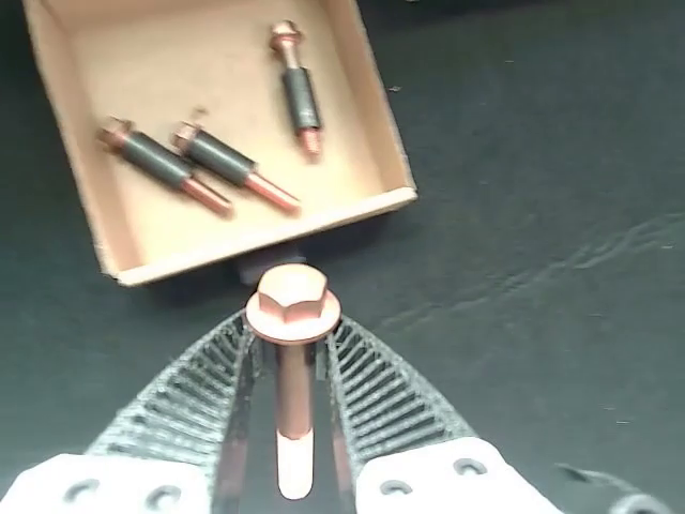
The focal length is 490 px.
(1) Compute the depth of the copper bolt located at (292, 408) in camera coordinates. In mm, please.
Solution: approximately 138 mm
(2) Does the point at (32, 363) appear deeper in the image than the point at (116, 447)?
Solution: yes
(3) what depth is the point at (392, 288) at
In mm, please.
Solution: approximately 280 mm
(4) For this photo, is the point at (654, 48) or the point at (130, 93) closer to the camera?
Solution: the point at (130, 93)
(5) Judging from the image, how far is the copper bolt located at (292, 408) from the point at (654, 48)? In mm, please.
Solution: approximately 347 mm
